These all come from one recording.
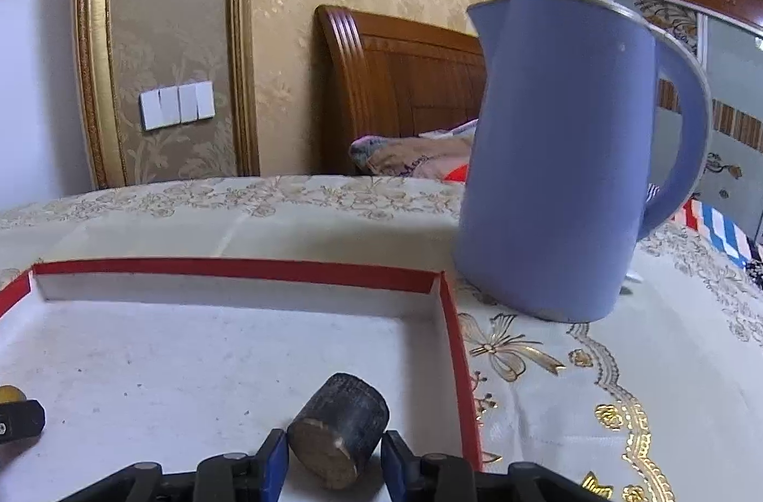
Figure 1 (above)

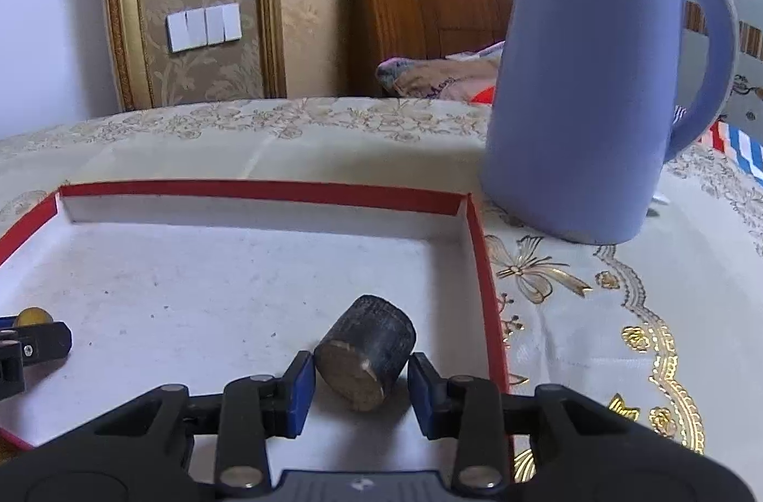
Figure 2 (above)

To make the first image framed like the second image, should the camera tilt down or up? down
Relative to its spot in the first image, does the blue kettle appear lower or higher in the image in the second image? higher
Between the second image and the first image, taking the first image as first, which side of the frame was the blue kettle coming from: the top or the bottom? the bottom
